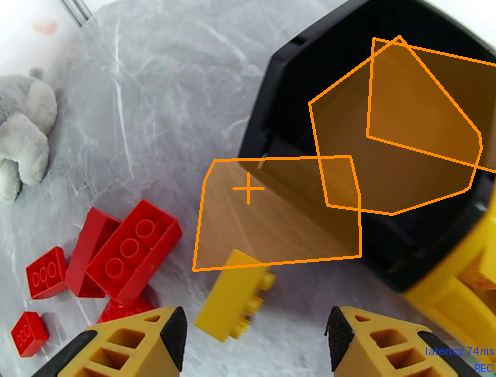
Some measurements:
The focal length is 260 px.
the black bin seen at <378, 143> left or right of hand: Right
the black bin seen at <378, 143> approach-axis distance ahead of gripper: 10.7 centimeters
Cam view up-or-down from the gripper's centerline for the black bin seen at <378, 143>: Up
